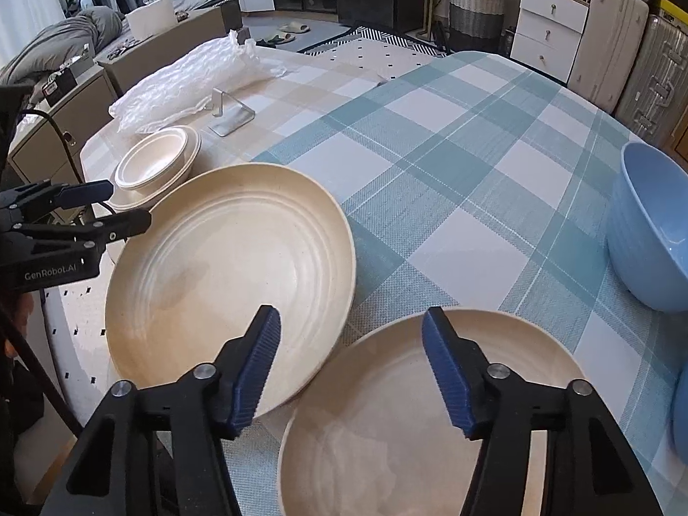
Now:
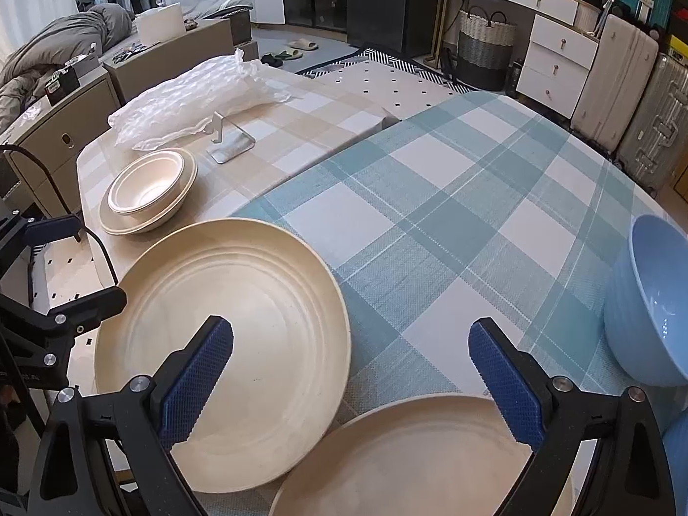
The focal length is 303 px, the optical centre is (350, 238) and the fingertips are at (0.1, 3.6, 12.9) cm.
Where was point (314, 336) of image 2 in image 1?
[321, 263]
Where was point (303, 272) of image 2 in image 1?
[309, 206]
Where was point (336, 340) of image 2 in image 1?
[342, 266]
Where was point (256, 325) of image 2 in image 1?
[265, 258]
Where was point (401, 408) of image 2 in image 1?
[408, 323]
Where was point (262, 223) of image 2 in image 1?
[270, 165]
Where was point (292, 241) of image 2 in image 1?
[299, 178]
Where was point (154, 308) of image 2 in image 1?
[170, 250]
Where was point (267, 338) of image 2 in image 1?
[275, 269]
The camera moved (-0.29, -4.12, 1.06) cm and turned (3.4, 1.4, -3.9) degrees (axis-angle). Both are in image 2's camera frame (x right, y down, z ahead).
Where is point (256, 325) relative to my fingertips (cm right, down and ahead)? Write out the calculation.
Same point in image 1: (265, 258)
Lens distortion: too large to triangulate
Depth ≈ 22.1 cm
Right of the camera ≈ -7.3 cm
Down from the camera ≈ 6.8 cm
Offset = (right, down, depth) - fingertips = (-7.3, 6.8, 22.1) - (0.1, 3.6, 12.9) = (-7.4, 3.2, 9.2) cm
If I closed now, would that point be between the fingertips? no
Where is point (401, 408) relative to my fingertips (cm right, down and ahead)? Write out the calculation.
Same point in image 1: (408, 323)
Lens distortion: too large to triangulate
Depth ≈ 16.8 cm
Right of the camera ≈ 3.2 cm
Down from the camera ≈ 10.7 cm
Offset = (right, down, depth) - fingertips = (3.2, 10.7, 16.8) - (0.1, 3.6, 12.9) = (3.1, 7.1, 3.9) cm
If I closed now, would that point be between the fingertips? no
